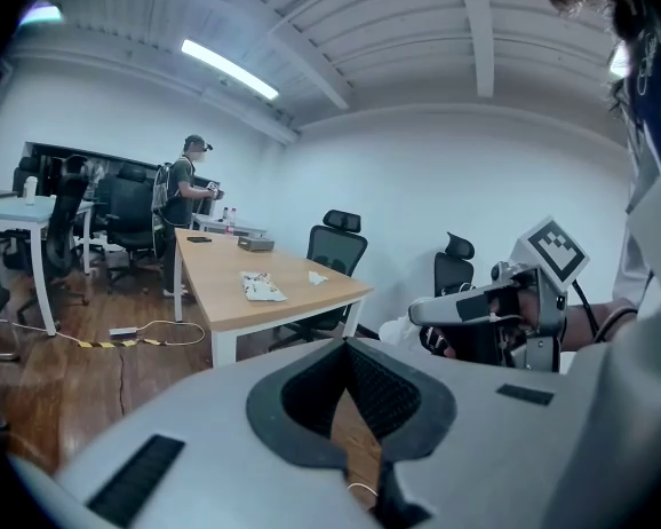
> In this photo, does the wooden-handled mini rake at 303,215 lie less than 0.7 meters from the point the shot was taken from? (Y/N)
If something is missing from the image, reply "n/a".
n/a
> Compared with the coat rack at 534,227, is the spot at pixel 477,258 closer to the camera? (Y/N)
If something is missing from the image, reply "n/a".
n/a
